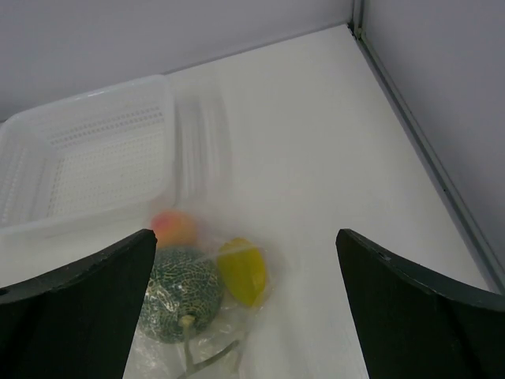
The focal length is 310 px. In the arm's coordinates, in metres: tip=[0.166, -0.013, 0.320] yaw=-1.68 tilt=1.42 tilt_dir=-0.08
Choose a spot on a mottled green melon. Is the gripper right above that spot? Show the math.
Mottled green melon: pixel (185, 286)
Spot straight below the gripper: (294, 324)
Gap right in the image ≈ -0.116 m
Gap up in the image ≈ 0.031 m
Image right, in the arm's axes = (cos(yaw), sin(yaw)) = (cos(-1.68), sin(-1.68)) = (-0.109, -0.994)
Image up, in the arm's axes = (-sin(yaw), cos(yaw)) = (0.994, -0.109)
Move = gap right × image right + gap up × image up = -0.116 × (-0.109, -0.994) + 0.031 × (0.994, -0.109) = (0.043, 0.112) m
New position = tip + move = (0.166, -0.013) + (0.043, 0.112) = (0.209, 0.099) m
Length of the move = √(0.043² + 0.112²) = 0.120 m
Lined up (within 0.02 m)? 0.120 ≥ 0.02, so no
